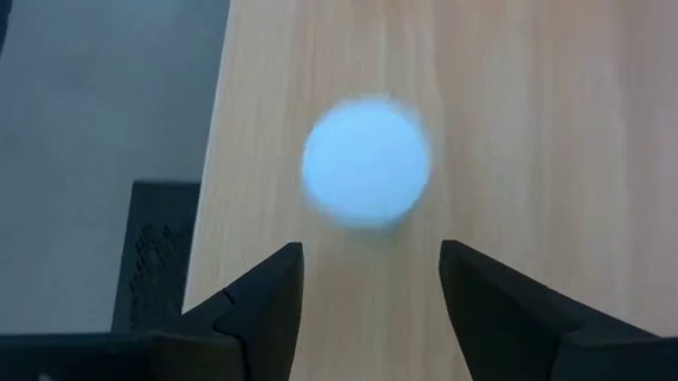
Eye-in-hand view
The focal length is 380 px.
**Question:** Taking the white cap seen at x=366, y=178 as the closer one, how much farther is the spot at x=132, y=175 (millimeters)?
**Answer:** 1125 millimetres

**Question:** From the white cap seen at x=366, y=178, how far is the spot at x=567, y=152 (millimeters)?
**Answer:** 92 millimetres

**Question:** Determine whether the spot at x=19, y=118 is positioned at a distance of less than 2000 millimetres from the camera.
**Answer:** Yes

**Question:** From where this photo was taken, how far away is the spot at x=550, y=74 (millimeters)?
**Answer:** 135 millimetres

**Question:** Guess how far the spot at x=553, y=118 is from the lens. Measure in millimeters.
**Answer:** 132 millimetres

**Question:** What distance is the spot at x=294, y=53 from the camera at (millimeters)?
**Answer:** 147 millimetres

